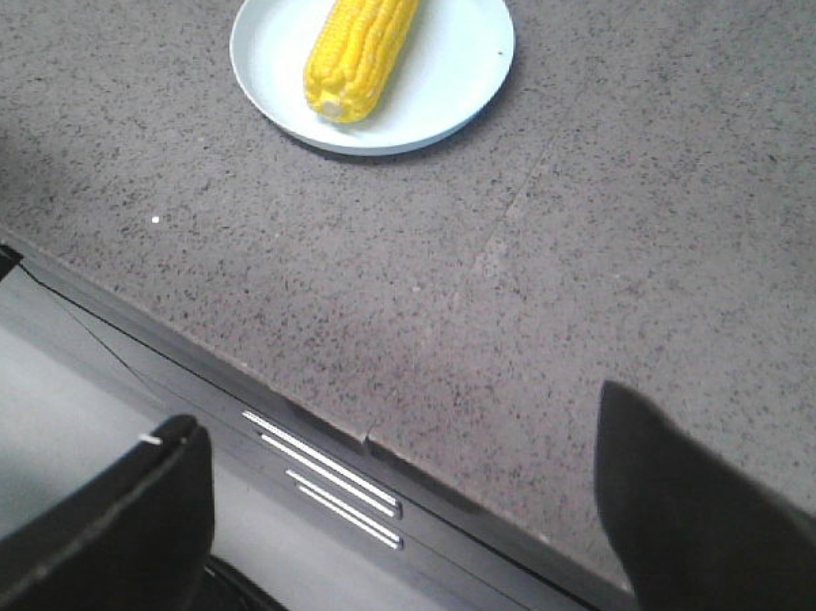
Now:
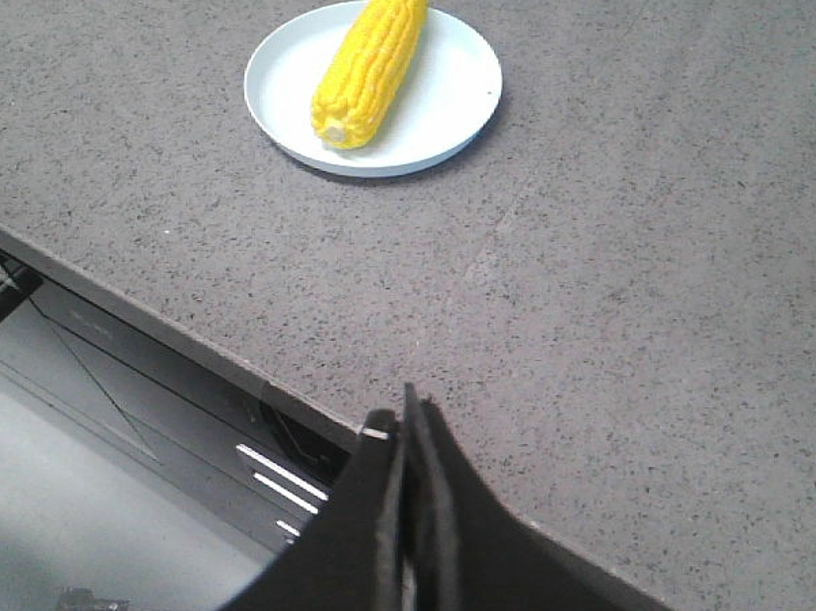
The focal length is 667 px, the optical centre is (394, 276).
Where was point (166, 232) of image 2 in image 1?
[154, 220]
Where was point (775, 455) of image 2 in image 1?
[795, 465]
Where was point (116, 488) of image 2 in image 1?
[127, 425]
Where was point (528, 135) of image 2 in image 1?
[542, 102]
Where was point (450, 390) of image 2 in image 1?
[457, 395]
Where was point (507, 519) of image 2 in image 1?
on the gripper
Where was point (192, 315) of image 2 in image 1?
[185, 314]
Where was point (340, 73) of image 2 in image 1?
[336, 40]
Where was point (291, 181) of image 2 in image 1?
[286, 159]
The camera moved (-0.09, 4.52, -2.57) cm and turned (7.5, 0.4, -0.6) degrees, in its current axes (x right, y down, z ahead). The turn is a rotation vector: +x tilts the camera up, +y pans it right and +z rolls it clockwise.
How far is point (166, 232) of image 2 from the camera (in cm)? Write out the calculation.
Match in image 1: (154, 220)
Lens distortion: small
Without the rotation = (154, 220) rotated by (-7.5, -0.4, 0.6) degrees = (150, 305)
Disparity in y = 305 - 232 = 73 px
Pixels from centre = 305 - 276 = 29 px
Depth = (focal length * move down - pixels from centre * move ahead) / disparity = (667 * 4.52 - 29 * (-2.57)) / 73 = (3014.84 - (-74.53)) / 73 = 3089.37 / 73 = 42.3 cm
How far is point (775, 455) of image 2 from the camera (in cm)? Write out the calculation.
Match in image 1: (795, 465)
Lens distortion: small
Without the rotation = (795, 465) rotated by (-7.5, -0.4, 0.6) degrees = (805, 567)
Disparity in y = 567 - 455 = 112 px
Pixels from centre = 567 - 276 = 291 px
Depth = (focal length * move down - pixels from centre * move ahead) / disparity = (667 * 4.52 - 291 * (-2.57)) / 112 = (3014.84 - (-747.87)) / 112 = 3762.71 / 112 = 33.6 cm
